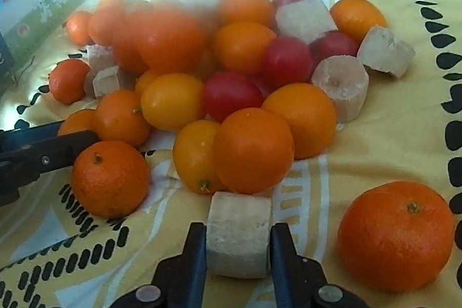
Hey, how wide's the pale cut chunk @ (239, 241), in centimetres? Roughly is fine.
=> 2
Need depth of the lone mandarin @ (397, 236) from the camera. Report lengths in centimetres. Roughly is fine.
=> 9
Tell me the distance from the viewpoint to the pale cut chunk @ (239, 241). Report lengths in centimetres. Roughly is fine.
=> 11
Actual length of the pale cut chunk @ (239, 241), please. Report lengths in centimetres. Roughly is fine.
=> 3
